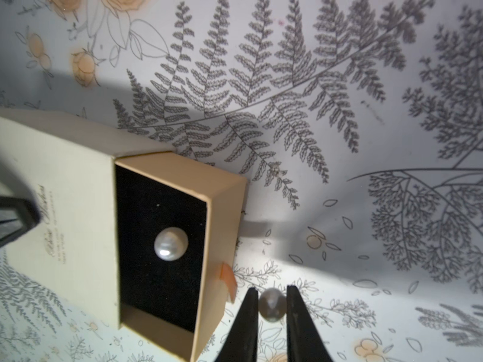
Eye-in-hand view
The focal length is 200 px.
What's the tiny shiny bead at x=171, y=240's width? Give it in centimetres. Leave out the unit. 1.4
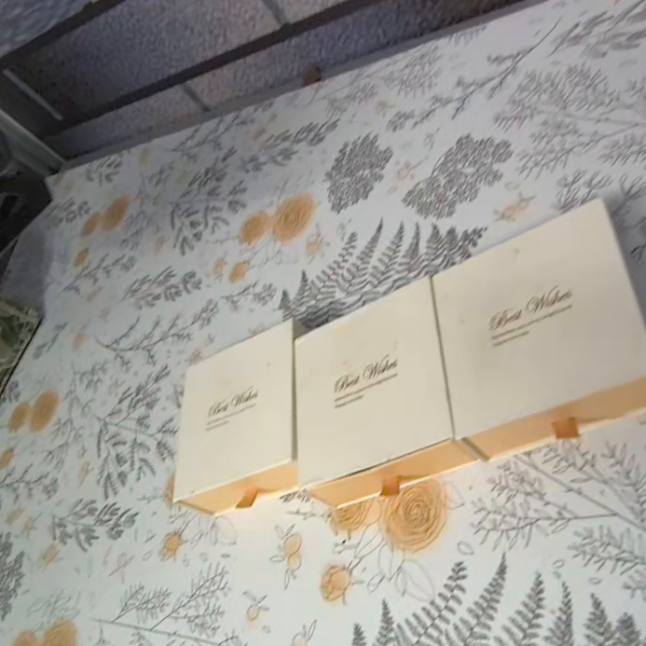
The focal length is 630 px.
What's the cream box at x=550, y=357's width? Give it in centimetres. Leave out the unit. 8.9
